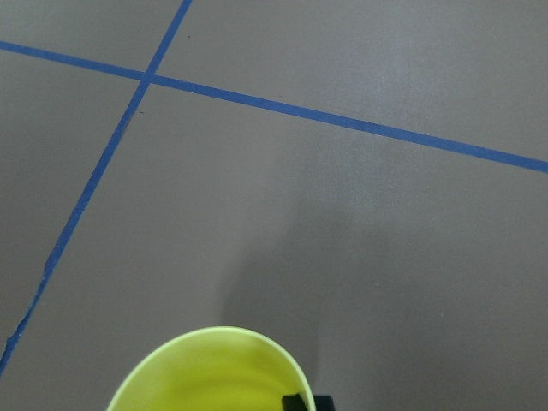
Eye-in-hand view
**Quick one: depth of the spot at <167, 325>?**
303 millimetres

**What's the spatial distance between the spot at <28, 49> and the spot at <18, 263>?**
233 millimetres

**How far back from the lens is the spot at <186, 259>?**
321 millimetres

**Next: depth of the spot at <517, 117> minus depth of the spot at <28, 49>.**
-72 millimetres

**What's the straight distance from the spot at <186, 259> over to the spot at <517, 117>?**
307 millimetres

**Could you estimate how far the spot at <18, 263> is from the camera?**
331 millimetres

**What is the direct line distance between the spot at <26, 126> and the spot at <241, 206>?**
230 millimetres

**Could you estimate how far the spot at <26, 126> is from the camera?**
379 millimetres

